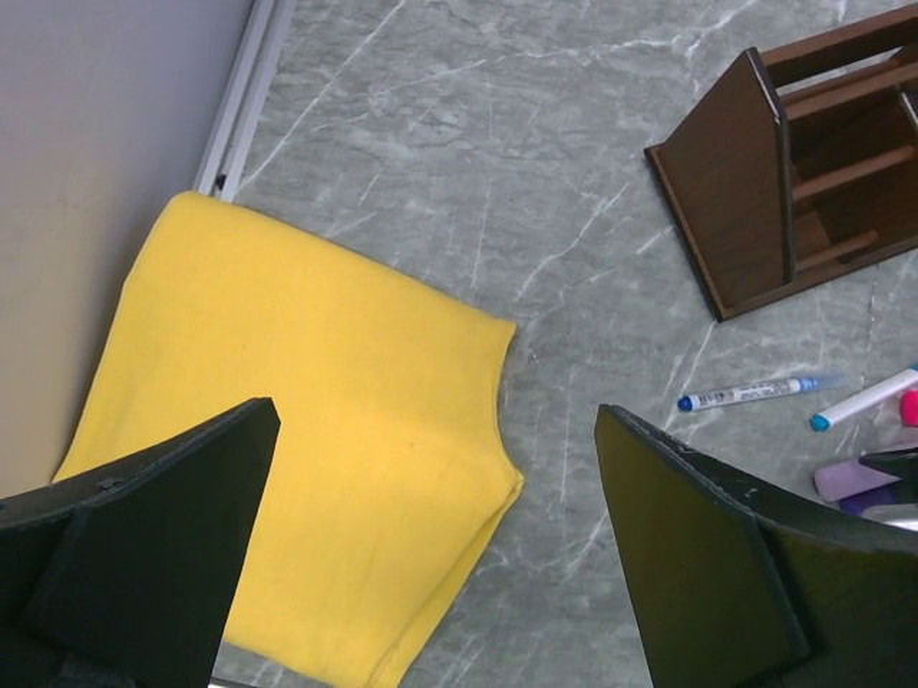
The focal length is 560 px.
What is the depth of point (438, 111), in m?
0.441
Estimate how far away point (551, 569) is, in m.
0.399
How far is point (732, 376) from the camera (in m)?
0.426
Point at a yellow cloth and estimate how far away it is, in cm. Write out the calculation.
Pixel: (316, 430)
Edges: (98, 362), (490, 536)
Span in the image = sqrt((490 - 98)^2 + (536 - 362)^2) = 429 px
True span: about 28.9 cm
Distance = focal length * true span / span in the image = 560 * 28.9 / 429 = 37.7 cm
